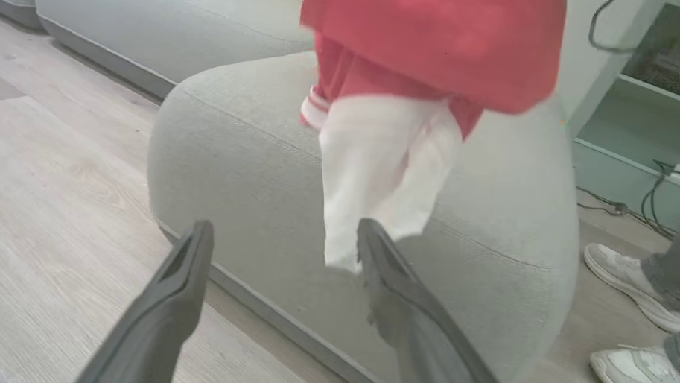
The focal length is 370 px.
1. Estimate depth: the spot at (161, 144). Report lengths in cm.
51.1 cm
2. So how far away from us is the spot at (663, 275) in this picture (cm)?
93.7 cm
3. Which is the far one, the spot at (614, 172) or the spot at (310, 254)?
the spot at (614, 172)
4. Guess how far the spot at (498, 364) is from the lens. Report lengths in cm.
40.4 cm
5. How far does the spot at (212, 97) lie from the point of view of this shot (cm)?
47.9 cm
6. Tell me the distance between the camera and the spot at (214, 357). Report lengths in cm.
53.7 cm
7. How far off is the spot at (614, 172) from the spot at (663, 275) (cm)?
78.9 cm
